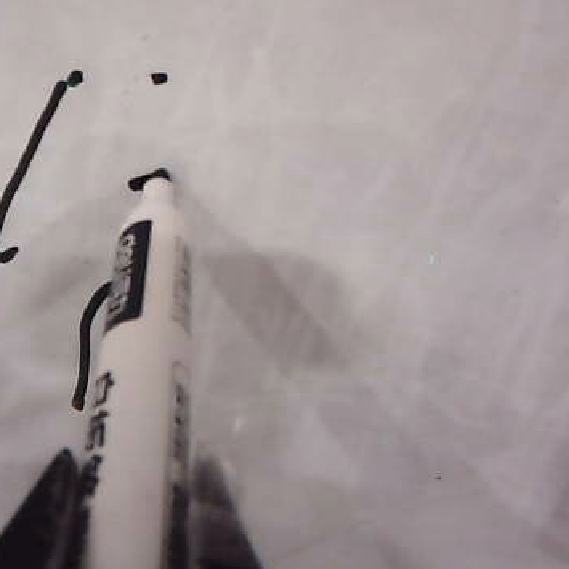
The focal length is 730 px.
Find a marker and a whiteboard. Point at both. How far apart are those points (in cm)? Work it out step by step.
Marker: pixel (137, 439), depth ≈ 9.8 cm
Whiteboard: pixel (417, 24), depth ≈ 15.0 cm
Difference in the image plane ≈ 8.7 cm
Depth difference = 15.0 - 9.8 = 5.2 cm
Straight-line distance = √(difference in the image plane² + depth difference²) = √(8.7² + 5.2²) = 10.1 cm
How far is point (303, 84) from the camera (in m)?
0.158
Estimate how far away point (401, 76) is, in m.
0.154
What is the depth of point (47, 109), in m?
0.170
